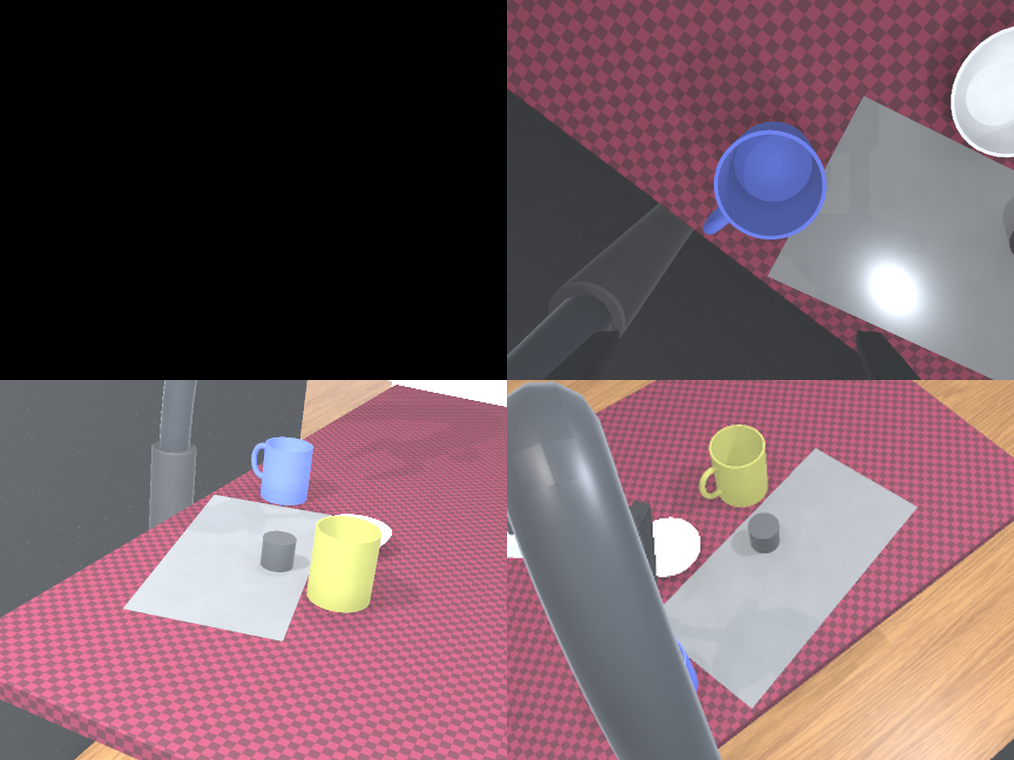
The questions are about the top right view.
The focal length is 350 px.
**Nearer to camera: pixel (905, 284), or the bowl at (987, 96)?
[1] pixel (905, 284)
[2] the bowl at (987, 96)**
2

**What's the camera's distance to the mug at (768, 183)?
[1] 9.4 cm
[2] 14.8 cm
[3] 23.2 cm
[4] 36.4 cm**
4

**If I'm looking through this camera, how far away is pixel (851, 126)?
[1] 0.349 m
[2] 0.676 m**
1

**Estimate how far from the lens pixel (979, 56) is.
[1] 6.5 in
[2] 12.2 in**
2

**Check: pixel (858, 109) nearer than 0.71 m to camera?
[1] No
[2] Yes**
2

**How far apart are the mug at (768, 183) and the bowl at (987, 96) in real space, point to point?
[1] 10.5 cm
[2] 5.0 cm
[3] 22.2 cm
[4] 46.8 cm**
3

